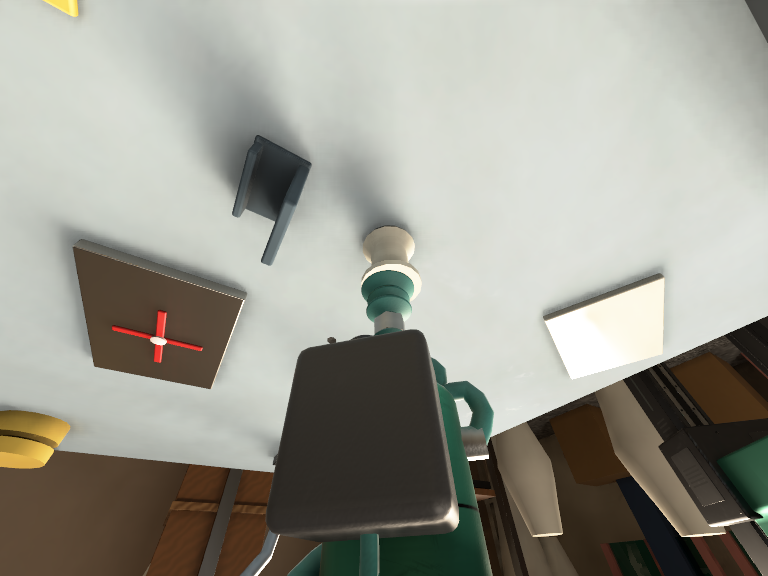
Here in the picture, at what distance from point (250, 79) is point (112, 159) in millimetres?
122

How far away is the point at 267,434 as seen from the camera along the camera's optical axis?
1.928 feet

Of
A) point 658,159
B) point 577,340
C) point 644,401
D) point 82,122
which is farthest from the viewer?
point 644,401

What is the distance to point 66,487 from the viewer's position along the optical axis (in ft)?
5.013

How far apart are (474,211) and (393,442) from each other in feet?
0.747

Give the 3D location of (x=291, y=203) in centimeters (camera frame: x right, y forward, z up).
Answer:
(-5.5, 17.0, 5.0)

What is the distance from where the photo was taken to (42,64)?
0.168 m

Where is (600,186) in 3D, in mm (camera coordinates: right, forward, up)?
(175, 232, 82)

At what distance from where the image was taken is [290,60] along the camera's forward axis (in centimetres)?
17.0

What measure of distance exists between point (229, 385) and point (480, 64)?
1.603ft

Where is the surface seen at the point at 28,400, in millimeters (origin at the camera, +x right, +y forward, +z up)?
(-560, 453, -177)

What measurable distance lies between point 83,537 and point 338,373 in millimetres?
2401

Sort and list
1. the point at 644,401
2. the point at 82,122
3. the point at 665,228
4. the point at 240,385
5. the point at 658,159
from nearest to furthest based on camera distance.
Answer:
the point at 82,122 → the point at 658,159 → the point at 665,228 → the point at 240,385 → the point at 644,401

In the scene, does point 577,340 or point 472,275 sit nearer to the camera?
point 472,275

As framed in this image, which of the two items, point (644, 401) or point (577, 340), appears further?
point (644, 401)

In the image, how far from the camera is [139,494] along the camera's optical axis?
164.6cm

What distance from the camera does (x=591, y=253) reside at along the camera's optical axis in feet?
0.921

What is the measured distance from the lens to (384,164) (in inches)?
8.44

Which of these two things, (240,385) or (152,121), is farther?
(240,385)

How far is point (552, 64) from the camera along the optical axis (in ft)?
0.576

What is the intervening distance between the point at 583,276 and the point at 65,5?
42.5 centimetres

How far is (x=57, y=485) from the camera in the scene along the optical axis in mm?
1517

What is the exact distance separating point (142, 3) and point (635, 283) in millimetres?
450
